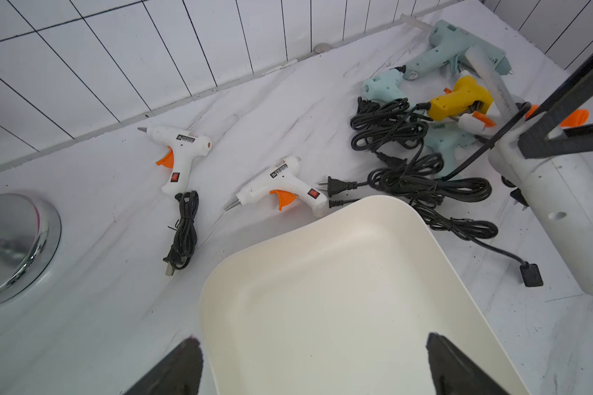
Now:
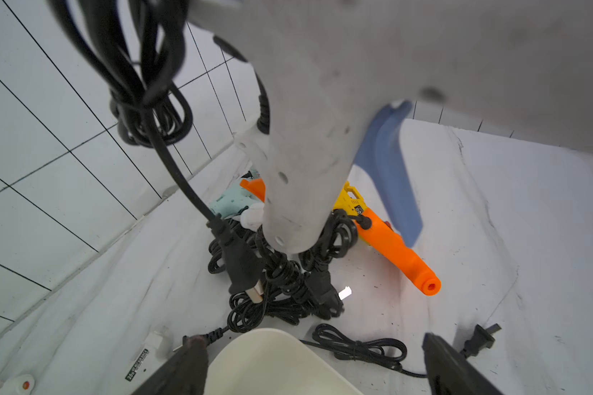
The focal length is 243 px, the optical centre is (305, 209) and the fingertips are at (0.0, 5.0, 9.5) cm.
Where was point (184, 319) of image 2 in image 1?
[316, 162]
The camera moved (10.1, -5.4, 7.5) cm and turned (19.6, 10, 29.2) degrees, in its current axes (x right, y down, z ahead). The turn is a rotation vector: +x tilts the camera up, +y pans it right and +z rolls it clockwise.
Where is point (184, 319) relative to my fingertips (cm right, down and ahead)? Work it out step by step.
Match in image 1: (316, 162)
Lens distortion: small
Corrected for the turn = (316, 162) rotated by (-19.6, -10, -29.2) degrees = (271, 254)
Shift in x = 271 - 184 = 87 px
Pixels from centre = 271 - 305 = -34 px
Depth = (focal length · move right - pixels from centre · move ahead) / shift = (243 · 10.1 - (-34) · 7.5) / 87 = (2454.3 - (-255)) / 87 = 2709.3 / 87 = 31.1 cm
Right of the camera ≈ -15.7 cm
Down from the camera ≈ 13.3 cm
Offset = (right, down, depth) - fingertips = (-15.7, 13.3, 31.1) - (0.0, 5.0, 9.5) = (-15.7, 8.3, 21.6) cm
Would the fingertips close on that exact spot? no
